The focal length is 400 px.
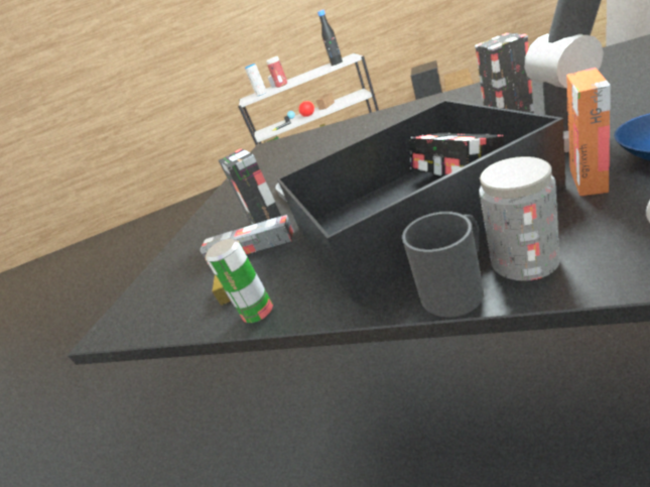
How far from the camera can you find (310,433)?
134.7 centimetres

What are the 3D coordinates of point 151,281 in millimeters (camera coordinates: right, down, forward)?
(-380, 84, 882)

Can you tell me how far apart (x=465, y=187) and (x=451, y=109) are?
1.076 feet

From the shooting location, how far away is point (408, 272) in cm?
60.6

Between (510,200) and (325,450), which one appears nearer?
(510,200)

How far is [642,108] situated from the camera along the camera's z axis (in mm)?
770

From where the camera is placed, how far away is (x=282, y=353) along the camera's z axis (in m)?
1.701

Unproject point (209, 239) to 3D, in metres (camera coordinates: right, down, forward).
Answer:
(-0.249, -0.009, 0.861)

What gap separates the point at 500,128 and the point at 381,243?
0.353 metres

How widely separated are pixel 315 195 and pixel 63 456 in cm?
164.1

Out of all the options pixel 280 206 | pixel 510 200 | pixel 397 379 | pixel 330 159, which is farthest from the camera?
pixel 397 379

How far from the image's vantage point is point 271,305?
647 mm

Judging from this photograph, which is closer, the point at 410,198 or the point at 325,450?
the point at 410,198

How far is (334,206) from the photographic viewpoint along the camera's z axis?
0.852m

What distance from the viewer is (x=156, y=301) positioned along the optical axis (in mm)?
801

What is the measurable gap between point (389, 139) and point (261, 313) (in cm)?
45.2

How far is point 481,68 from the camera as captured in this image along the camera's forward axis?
80.3cm
